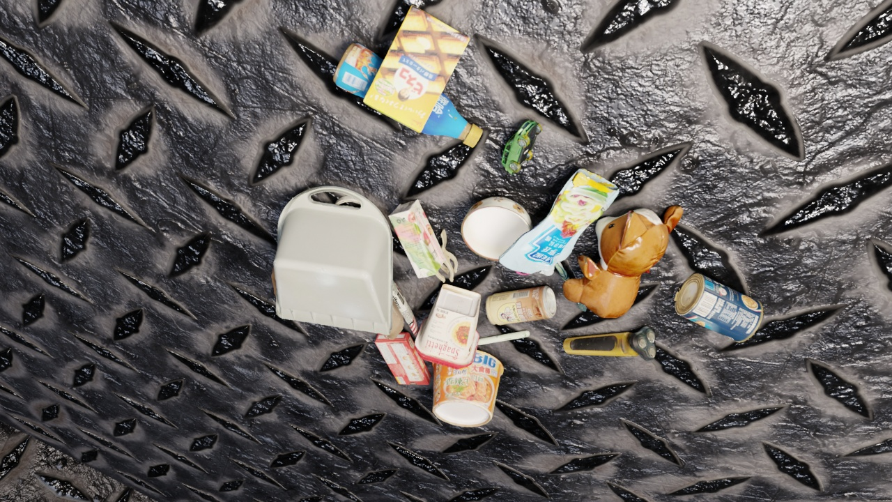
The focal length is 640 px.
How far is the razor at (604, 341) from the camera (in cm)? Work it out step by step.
Edge pixels: (563, 343), (655, 343)
Real size across the view ≈ 16.8 cm
Size in the image = 655 − 563 = 92 px
Depth = focal length × real size ÷ size in the image = 640 × 16.8 ÷ 92 = 116.9 cm
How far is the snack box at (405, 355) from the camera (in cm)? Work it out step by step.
Edge pixels: (400, 332), (427, 385)
Real size across the view ≈ 12.7 cm
Size in the image = √((427 − 400)² + (385 − 332)²) = 59 px
Depth = focal length × real size ÷ size in the image = 640 × 12.7 ÷ 59 = 137.8 cm
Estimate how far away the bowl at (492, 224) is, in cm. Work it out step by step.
Edge pixels: (469, 248), (518, 203)
Real size across the view ≈ 10.7 cm
Size in the image = √((518 − 469)² + (248 − 203)²) = 67 px
Depth = focal length × real size ÷ size in the image = 640 × 10.7 ÷ 67 = 102.2 cm
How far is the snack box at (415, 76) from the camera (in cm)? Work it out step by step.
Edge pixels: (440, 20), (388, 117)
Real size across the view ≈ 14.5 cm
Size in the image = √((440 − 388)² + (117 − 20)²) = 110 px
Depth = focal length × real size ÷ size in the image = 640 × 14.5 ÷ 110 = 84.4 cm
